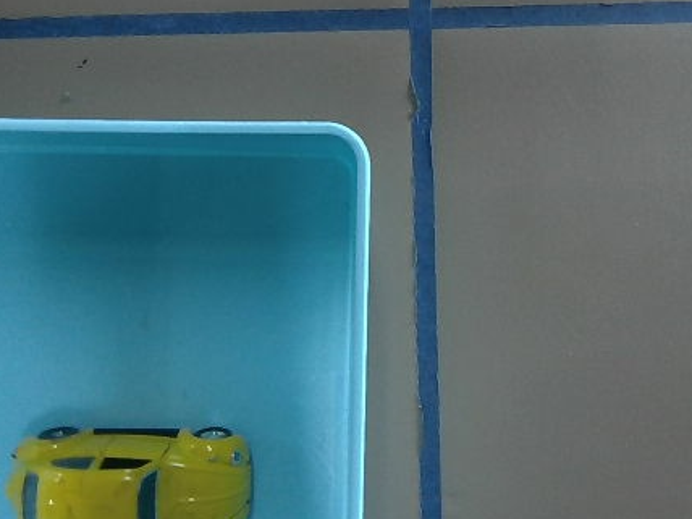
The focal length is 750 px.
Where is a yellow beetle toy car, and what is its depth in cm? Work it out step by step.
Position in the image: (131, 485)
Edges: (7, 489), (251, 489)
Size in the image = 251 - 7 = 244 px
Real size ≈ 10.5 cm
Distance from the camera = focal length · real size / size in the image = 750 · 10.5 / 244 = 32.3 cm
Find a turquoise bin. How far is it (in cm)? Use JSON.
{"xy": [362, 341], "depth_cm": 35.5}
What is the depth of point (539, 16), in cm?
35.7
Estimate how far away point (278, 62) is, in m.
0.356
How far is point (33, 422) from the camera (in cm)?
35.2
